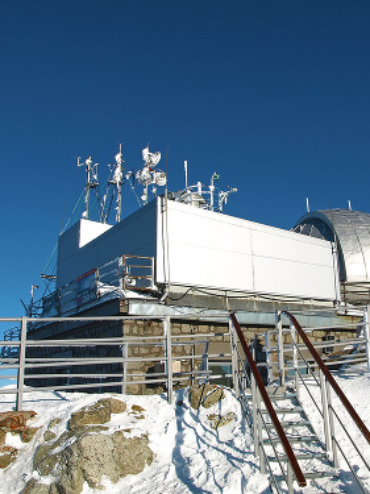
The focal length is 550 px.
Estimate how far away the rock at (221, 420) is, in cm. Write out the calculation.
Edges: (210, 424), (235, 413)
Real size ≈ 38.1 cm
Size in pixels = √((235 - 210)² + (424 - 413)²) = 27 px
Distance from the camera = focal length × real size / size in pixels = 550 × 38.1 / 27 = 776.1 cm
